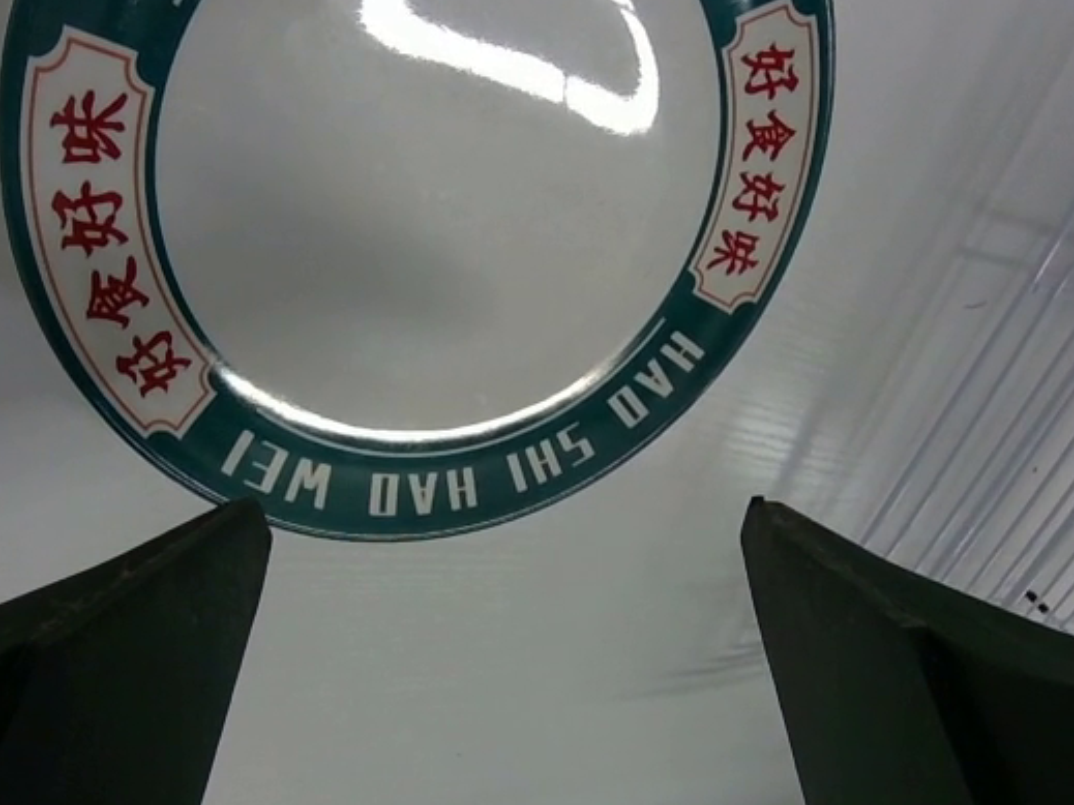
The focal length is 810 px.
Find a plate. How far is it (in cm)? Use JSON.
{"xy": [398, 218], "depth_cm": 17.7}
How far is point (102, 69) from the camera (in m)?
0.132
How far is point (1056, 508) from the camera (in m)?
0.441
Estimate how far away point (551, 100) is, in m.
0.178
